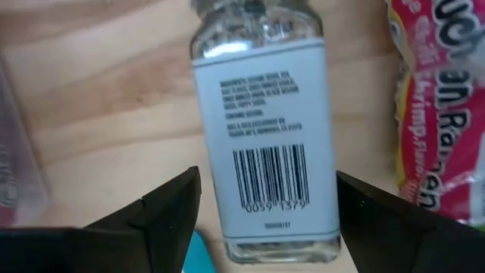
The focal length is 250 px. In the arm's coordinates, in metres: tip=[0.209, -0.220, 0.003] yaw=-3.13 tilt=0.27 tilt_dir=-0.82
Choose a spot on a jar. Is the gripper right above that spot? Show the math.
Jar: at (258, 44)
Going straight down, the gripper lands at: (266, 179)
Offset right in the image ≈ 0.000 m
Offset up in the image ≈ 0.051 m
Image right, in the arm's axes = (cos(yaw), sin(yaw)) = (cos(-3.13), sin(-3.13)) = (-1.000, -0.012)
Image up, in the arm's axes = (-sin(yaw), cos(yaw)) = (0.012, -1.000)
Move = offset right * image right + offset up * image up = 0.000 * (-1.000, -0.012) + 0.051 * (0.012, -1.000) = (0.001, -0.051) m
New position = tip + move = (0.209, -0.220) + (0.001, -0.051) = (0.210, -0.271) m
Distance to move = sqrt(0.001^2 + (-0.051)^2) = 0.051 m
Lined up (within 0.02 m)? 0.051 >= 0.02, so no
